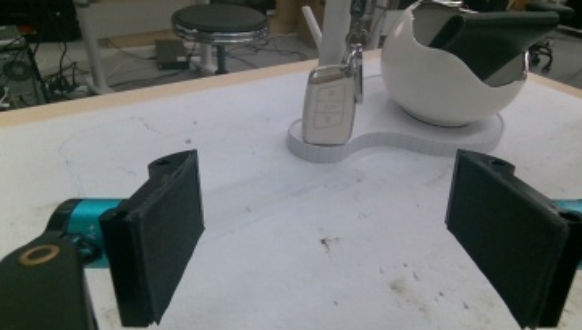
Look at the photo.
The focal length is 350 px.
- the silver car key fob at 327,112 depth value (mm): 280
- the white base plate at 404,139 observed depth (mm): 325
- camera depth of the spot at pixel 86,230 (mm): 76
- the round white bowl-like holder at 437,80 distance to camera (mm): 299
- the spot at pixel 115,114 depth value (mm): 336
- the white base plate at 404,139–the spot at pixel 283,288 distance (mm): 193
